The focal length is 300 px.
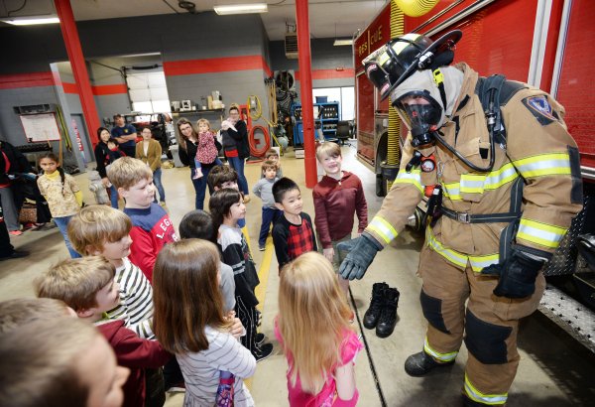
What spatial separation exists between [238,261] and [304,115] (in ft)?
19.4

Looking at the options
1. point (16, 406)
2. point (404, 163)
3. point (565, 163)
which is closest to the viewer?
point (16, 406)

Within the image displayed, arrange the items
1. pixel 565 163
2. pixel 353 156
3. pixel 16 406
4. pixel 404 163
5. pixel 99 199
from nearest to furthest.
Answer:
1. pixel 16 406
2. pixel 565 163
3. pixel 404 163
4. pixel 99 199
5. pixel 353 156

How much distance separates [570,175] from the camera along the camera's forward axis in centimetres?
129

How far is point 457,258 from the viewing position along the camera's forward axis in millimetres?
1684

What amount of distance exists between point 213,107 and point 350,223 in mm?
10646

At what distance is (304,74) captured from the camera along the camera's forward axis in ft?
23.1

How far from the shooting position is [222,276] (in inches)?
68.4

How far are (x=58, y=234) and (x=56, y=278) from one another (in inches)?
230

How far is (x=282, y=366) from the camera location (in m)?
2.29

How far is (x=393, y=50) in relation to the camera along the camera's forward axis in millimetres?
1562

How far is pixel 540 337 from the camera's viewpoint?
2428 mm

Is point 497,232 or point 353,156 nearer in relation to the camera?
point 497,232

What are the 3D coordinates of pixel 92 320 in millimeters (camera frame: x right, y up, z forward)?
(-907, -516, 1316)

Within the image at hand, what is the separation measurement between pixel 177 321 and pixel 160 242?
1014mm

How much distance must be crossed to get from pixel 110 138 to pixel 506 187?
6914 millimetres

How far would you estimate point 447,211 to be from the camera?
168cm

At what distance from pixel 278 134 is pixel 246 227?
31.0 ft

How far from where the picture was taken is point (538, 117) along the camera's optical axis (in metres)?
1.32

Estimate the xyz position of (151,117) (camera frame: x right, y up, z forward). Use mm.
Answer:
(-8662, 5080, 17594)

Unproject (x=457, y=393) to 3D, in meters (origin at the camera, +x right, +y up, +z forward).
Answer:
(1.07, -1.27, 1.99)

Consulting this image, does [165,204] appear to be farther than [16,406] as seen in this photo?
Yes

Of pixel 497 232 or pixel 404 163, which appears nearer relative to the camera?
pixel 497 232
